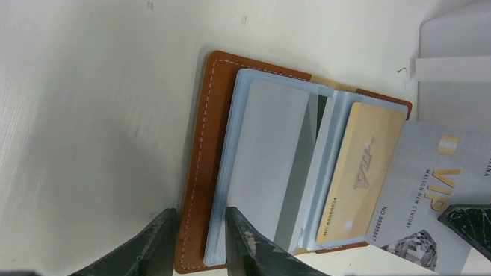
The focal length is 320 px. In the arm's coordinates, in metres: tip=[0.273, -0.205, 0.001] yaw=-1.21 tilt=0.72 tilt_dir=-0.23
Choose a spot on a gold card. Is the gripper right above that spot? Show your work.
Gold card: pixel (375, 122)
Going straight down, the gripper lands at: (197, 214)
Gap right in the image ≈ 0.111 m
Gap up in the image ≈ 0.035 m
Image right, in the arm's axes = (cos(yaw), sin(yaw)) = (cos(-1.21), sin(-1.21)) = (0.353, -0.936)
Image up, in the arm's axes = (-sin(yaw), cos(yaw)) = (0.936, 0.353)
Move = gap right × image right + gap up × image up = 0.111 × (0.353, -0.936) + 0.035 × (0.936, 0.353) = (0.072, -0.092) m
New position = tip + move = (0.273, -0.205) + (0.072, -0.092) = (0.345, -0.297) m
Distance to move = √(0.072² + (-0.092)²) = 0.117 m
Lined up (within 0.02 m)? 0.117 ≥ 0.02, so no
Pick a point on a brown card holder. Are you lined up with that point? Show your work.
Brown card holder: pixel (223, 64)
Going straight down, the gripper lands at: (197, 214)
Gap right in the image ≈ 0.012 m
Gap up in the image ≈ 0.066 m
Image right, in the arm's axes = (cos(yaw), sin(yaw)) = (cos(-1.21), sin(-1.21)) = (0.353, -0.936)
Image up, in the arm's axes = (-sin(yaw), cos(yaw)) = (0.936, 0.353)
Move = gap right × image right + gap up × image up = 0.012 × (0.353, -0.936) + 0.066 × (0.936, 0.353) = (0.066, 0.012) m
New position = tip + move = (0.273, -0.205) + (0.066, 0.012) = (0.339, -0.193) m
Distance to move = √(0.066² + 0.012²) = 0.067 m
Lined up (within 0.02 m)? 0.067 ≥ 0.02, so no
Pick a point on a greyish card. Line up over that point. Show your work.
Greyish card: pixel (448, 165)
Going straight down, the gripper lands at: (197, 214)
Gap right in the image ≈ 0.145 m
Gap up in the image ≈ 0.011 m
Image right, in the arm's axes = (cos(yaw), sin(yaw)) = (cos(-1.21), sin(-1.21)) = (0.353, -0.936)
Image up, in the arm's axes = (-sin(yaw), cos(yaw)) = (0.936, 0.353)
Move = gap right × image right + gap up × image up = 0.145 × (0.353, -0.936) + 0.011 × (0.936, 0.353) = (0.061, -0.132) m
New position = tip + move = (0.273, -0.205) + (0.061, -0.132) = (0.334, -0.337) m
Distance to move = √(0.061² + (-0.132)²) = 0.145 m
Already lined up (within 0.02 m)? 0.145 ≥ 0.02, so no
